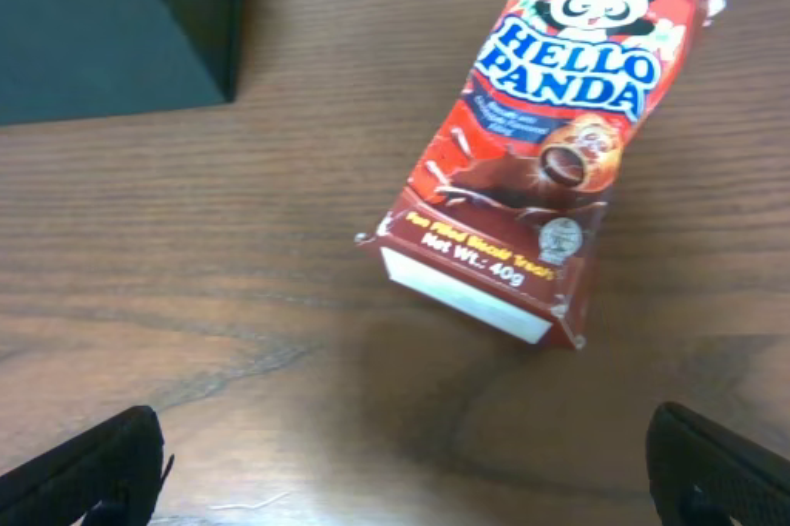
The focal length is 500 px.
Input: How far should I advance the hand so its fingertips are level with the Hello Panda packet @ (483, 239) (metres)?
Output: Looks like 0.059 m.
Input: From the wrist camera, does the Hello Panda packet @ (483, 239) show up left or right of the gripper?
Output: Right, I think.
